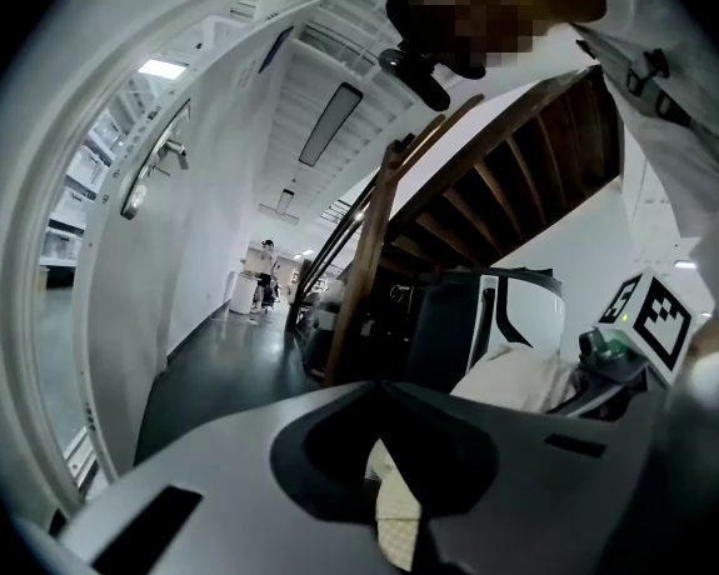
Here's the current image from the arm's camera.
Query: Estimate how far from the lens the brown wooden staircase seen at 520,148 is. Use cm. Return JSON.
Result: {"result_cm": 86.4}
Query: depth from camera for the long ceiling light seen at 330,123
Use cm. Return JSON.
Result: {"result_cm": 137.0}
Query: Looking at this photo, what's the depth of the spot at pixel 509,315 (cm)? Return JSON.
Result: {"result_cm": 58.7}
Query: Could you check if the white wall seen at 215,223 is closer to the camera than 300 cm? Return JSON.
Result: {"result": true}
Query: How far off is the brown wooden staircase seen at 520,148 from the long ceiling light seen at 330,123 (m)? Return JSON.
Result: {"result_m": 1.543}
